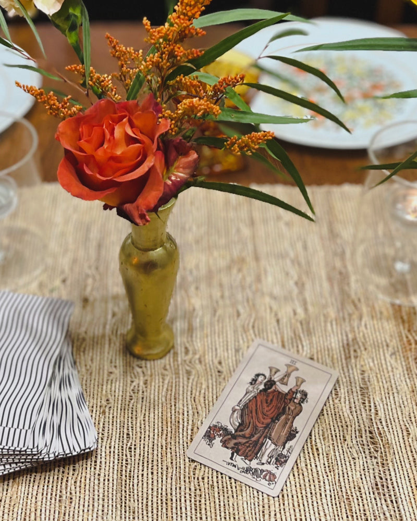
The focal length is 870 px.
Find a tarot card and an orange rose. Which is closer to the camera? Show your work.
Tarot card: at (263, 418), depth ≈ 72.4 cm
Orange rose: at (114, 153), depth ≈ 58.7 cm
Depths: 58.7 < 72.4
Closer to the camera: orange rose
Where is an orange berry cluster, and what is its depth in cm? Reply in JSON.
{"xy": [52, 102], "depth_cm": 61.4}
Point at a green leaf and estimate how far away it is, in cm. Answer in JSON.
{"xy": [249, 195], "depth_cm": 65.0}
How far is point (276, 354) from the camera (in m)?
0.778
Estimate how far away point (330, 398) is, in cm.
74.7
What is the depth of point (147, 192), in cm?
58.9
